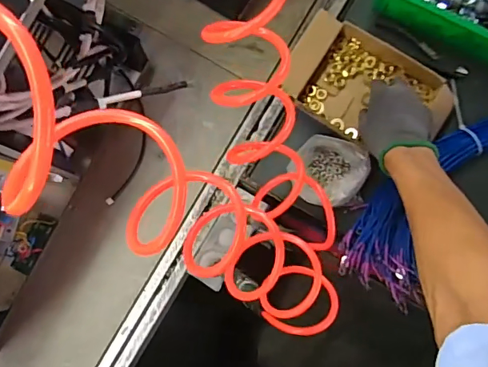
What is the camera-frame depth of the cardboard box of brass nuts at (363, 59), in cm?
66.3
